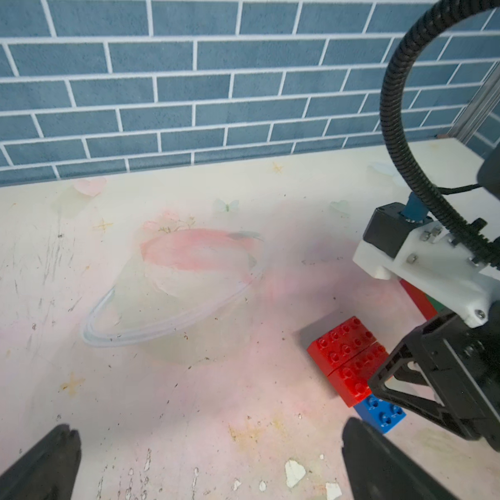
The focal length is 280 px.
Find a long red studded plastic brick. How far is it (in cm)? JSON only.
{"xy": [348, 339], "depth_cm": 29.1}
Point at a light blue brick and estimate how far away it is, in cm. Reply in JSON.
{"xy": [212, 86], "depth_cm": 44.2}
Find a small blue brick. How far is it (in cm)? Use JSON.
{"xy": [381, 413], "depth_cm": 26.5}
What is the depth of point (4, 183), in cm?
47.9
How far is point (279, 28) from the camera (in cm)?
40.6
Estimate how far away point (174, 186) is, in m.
0.466
